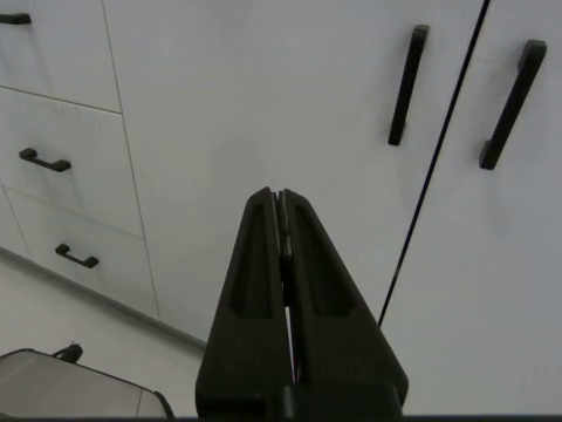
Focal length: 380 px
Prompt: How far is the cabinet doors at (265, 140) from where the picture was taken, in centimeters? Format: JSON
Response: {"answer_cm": 45}

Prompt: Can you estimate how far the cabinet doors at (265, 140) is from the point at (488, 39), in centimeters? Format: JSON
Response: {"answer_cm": 23}

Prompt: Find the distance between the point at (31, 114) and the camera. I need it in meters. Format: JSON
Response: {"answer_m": 0.59}

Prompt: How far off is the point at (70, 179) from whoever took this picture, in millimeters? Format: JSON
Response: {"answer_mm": 632}

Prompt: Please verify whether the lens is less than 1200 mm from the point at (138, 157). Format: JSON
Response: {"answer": true}

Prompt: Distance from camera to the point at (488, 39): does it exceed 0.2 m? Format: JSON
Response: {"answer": true}

